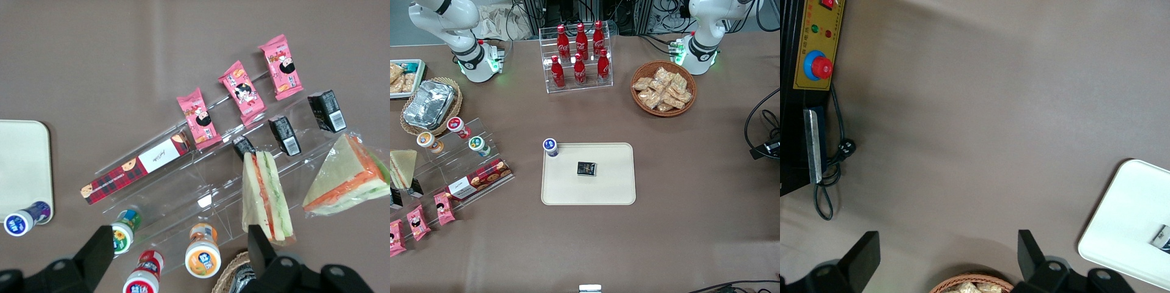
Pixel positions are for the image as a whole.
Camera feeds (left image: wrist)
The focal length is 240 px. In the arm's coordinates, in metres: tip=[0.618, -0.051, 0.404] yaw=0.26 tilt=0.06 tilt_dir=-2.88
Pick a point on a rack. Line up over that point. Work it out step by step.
Rack: at (207, 196)
Spot straight below the gripper: (203, 149)
Gap right in the image ≈ 0.004 m
Gap up in the image ≈ -0.120 m
Image right, in the arm's axes = (cos(yaw), sin(yaw)) = (cos(0.26), sin(0.26)) = (0.966, 0.257)
Image up, in the arm's axes = (-sin(yaw), cos(yaw)) = (-0.257, 0.966)
Move = gap right · image right + gap up · image up = 0.004 · (0.966, 0.257) + (-0.120) · (-0.257, 0.966) = (0.035, -0.115) m
Goal = tip + move = (0.618, -0.051) + (0.035, -0.115) = (0.653, -0.166) m
Length of the move = √(0.035² + (-0.115)²) = 0.120 m
Already lined up (within 0.02 m)? 0.120 ≥ 0.02, so no
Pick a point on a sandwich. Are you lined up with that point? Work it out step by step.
Sandwich: at (347, 177)
Spot straight below the gripper: (203, 149)
Gap right in the image ≈ 0.213 m
Gap up in the image ≈ -0.019 m
Image right, in the arm's axes = (cos(yaw), sin(yaw)) = (cos(0.26), sin(0.26)) = (0.966, 0.257)
Image up, in the arm's axes = (-sin(yaw), cos(yaw)) = (-0.257, 0.966)
Move = gap right · image right + gap up · image up = 0.213 · (0.966, 0.257) + (-0.019) · (-0.257, 0.966) = (0.211, 0.036) m
Goal = tip + move = (0.618, -0.051) + (0.211, 0.036) = (0.829, -0.015) m
Length of the move = √(0.211² + 0.036²) = 0.214 m
Lined up (within 0.02 m)? 0.214 ≥ 0.02, so no
